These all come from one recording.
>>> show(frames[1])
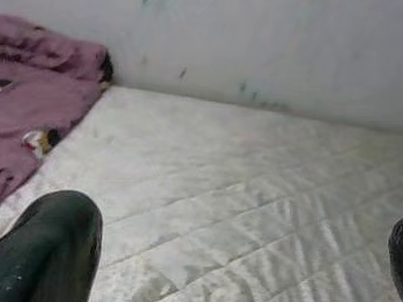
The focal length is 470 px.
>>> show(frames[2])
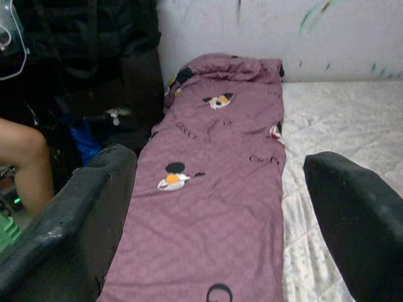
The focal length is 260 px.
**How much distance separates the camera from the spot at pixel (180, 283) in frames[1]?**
68.8 centimetres

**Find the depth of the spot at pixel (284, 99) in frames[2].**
107.4 centimetres

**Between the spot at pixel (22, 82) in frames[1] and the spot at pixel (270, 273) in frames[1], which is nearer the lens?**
The spot at pixel (270, 273) in frames[1]

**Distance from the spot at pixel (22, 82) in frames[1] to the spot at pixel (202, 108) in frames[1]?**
48.9 centimetres

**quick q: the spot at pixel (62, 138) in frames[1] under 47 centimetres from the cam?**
No

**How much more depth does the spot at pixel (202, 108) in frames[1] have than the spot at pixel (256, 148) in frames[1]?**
21.1 centimetres

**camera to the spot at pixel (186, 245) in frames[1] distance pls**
77.1 centimetres

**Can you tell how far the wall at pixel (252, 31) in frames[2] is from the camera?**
116.1 centimetres

